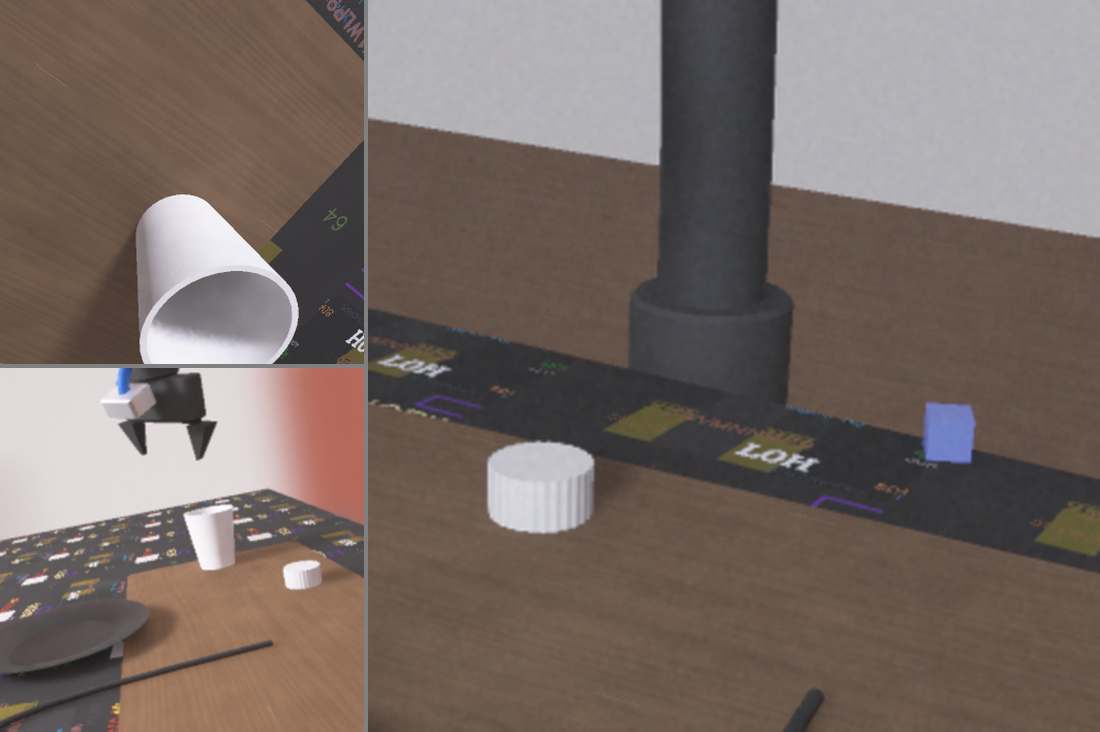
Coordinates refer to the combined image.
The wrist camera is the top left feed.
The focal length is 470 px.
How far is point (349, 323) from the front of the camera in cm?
34.9

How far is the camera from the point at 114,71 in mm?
227

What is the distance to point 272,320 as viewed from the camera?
0.23m

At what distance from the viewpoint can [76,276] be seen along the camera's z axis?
0.899 ft

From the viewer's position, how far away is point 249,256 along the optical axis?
202 millimetres

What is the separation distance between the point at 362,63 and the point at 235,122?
0.08m

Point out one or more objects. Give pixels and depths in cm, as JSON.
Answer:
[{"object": "cup", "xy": [211, 308], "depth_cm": 25.6}]

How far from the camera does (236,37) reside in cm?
23.4

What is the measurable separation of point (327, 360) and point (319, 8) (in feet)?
0.85

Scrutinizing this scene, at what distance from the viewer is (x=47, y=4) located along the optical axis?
20.7cm

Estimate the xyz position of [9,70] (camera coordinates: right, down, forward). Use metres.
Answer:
(-0.080, -0.052, 0.215)

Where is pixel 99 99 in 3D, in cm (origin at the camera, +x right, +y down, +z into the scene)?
(-4.1, -4.1, 23.1)

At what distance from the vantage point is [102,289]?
282 mm

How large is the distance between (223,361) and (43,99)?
0.511 feet
